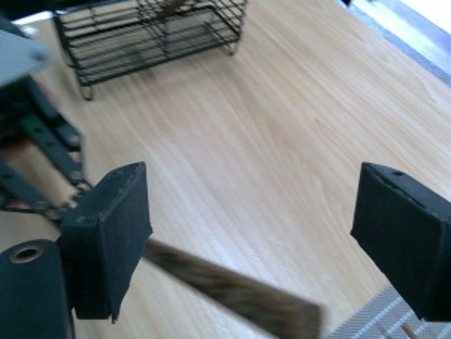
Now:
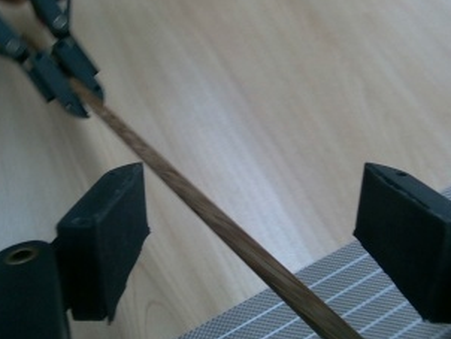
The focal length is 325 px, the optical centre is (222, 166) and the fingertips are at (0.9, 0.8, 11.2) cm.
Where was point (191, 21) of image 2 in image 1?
[169, 138]
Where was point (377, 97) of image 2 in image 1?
[334, 194]
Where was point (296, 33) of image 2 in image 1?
[260, 142]
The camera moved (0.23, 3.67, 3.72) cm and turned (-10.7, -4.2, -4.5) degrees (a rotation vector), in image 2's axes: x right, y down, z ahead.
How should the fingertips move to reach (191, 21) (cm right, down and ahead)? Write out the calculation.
Match in image 1: (169, 138)
Lens distortion: small
Corrected for the turn = (169, 138) rotated by (10.7, 4.2, 4.5) degrees = (197, 72)
Shift in y = 72 - 21 = 51 px
Pixels from centre = 72 - 166 = -94 px
Depth = (focal length * move down - pixels from centre * move ahead) / shift = (325 * 3.67 - (-94) * 3.72) / 51 = (1192.75 - (-349.68)) / 51 = 1542.43 / 51 = 30.2 cm
Right of the camera = (x - centre x) * depth / focal length = (191 - 222) * 30.2 / 325 = -2.9 cm
Down from the camera = (y - centre y) * depth / focal length = (21 - 166) * 30.2 / 325 = -13.5 cm
From the fingertips = (right, down, depth) - fingertips = (-2.9, -13.5, 30.2) - (0.9, 0.8, 11.2) = (-3.8, -14.3, 19.0) cm
Between the fingers? no
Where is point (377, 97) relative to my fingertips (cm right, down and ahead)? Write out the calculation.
Match in image 1: (334, 194)
Lens distortion: small
Corrected for the turn = (334, 194) rotated by (10.7, 4.2, 4.5) degrees = (361, 143)
Shift in y = 143 - 97 = 46 px
Pixels from centre = 143 - 166 = -23 px
Depth = (focal length * move down - pixels from centre * move ahead) / shift = (325 * 3.67 - (-23) * 3.72) / 46 = (1192.75 - (-85.56)) / 46 = 1278.31 / 46 = 27.8 cm
Right of the camera = (x - centre x) * depth / focal length = (377 - 222) * 27.8 / 325 = 13.3 cm
Down from the camera = (y - centre y) * depth / focal length = (97 - 166) * 27.8 / 325 = -5.9 cm
From the fingertips = (right, down, depth) - fingertips = (13.3, -5.9, 27.8) - (0.9, 0.8, 11.2) = (12.4, -6.7, 16.6) cm
Between the fingers? no
